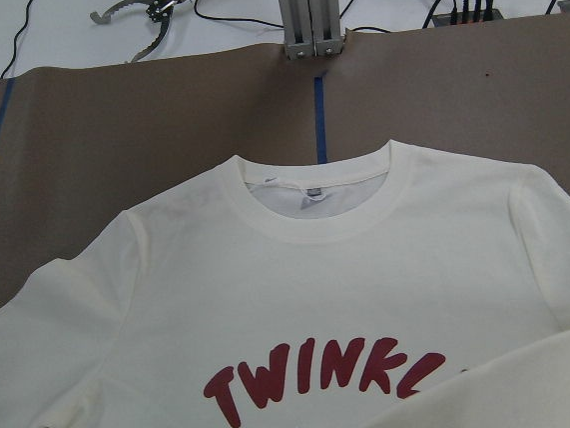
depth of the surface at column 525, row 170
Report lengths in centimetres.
approximately 44.9 centimetres
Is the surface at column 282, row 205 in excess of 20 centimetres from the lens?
yes
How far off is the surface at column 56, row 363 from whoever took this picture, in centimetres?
approximately 43.6 centimetres
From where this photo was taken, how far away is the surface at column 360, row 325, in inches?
approximately 16.1 inches
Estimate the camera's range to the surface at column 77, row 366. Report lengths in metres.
approximately 0.432 metres
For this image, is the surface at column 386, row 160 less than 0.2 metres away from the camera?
no
